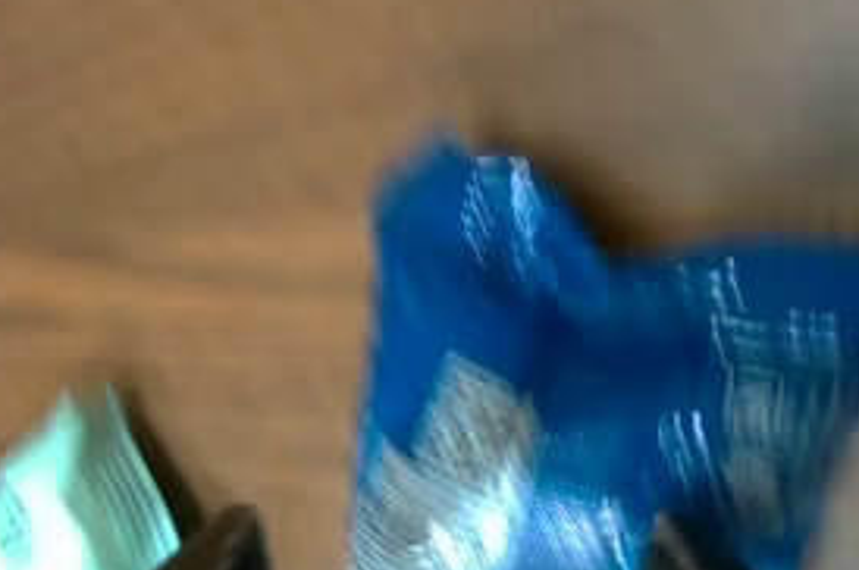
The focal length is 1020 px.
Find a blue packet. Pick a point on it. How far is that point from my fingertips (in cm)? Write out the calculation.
Where the fingertips would meet: at (446, 562), depth ≈ 9.5 cm
Blue packet: at (606, 393), depth ≈ 10.8 cm
Ahead = object depth − fingertip depth = 10.8 − 9.5 = 1.3 cm
Right of the fingertips ≈ 1.7 cm
Down from the fingertips ≈ -1.3 cm
Straight-line distance = √(ahead² + right² + down²) = √(1.3² + 1.7² + (-1.3)²) = 2.5 cm
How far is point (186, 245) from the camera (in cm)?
17.5
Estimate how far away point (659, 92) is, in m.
0.12
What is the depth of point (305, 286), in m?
0.16
